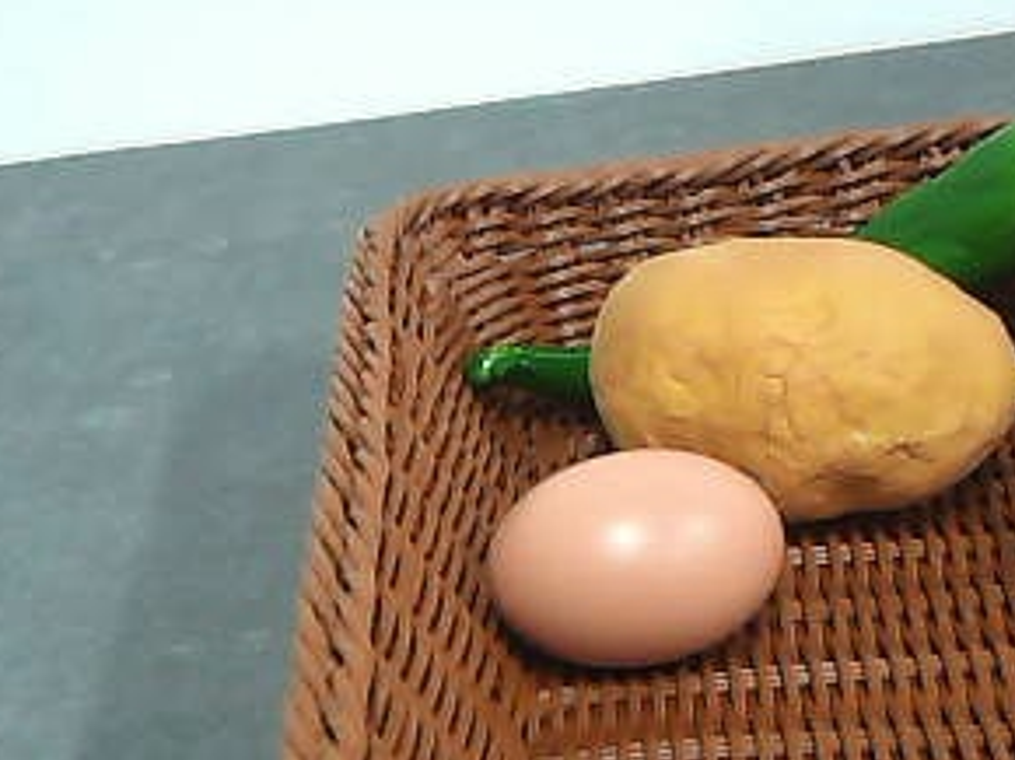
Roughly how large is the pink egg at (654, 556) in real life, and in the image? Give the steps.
Real span ≈ 5.9 cm
Edge pixels: (488, 556), (782, 556)
Span in the image = 782 − 488 = 294 px
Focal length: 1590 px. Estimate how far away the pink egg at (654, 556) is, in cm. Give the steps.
Depth = focal length × real span / span in the image = 1590 × 5.9 / 294 = 31.9 cm
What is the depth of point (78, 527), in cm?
43.0
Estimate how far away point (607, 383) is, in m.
0.36
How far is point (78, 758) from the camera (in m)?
0.35
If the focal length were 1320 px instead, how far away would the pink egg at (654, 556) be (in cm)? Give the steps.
Depth = focal length × real span / span in the image = 1320 × 5.9 / 294 = 26.5 cm
